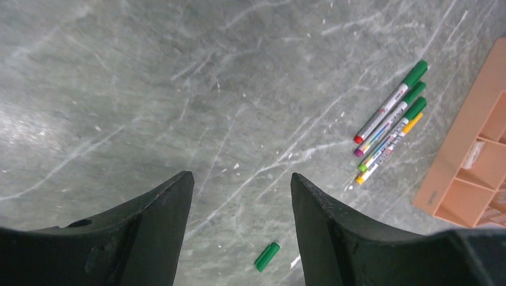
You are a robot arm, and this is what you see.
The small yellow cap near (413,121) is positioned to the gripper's right.
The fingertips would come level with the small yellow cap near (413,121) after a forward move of 185 millimetres.
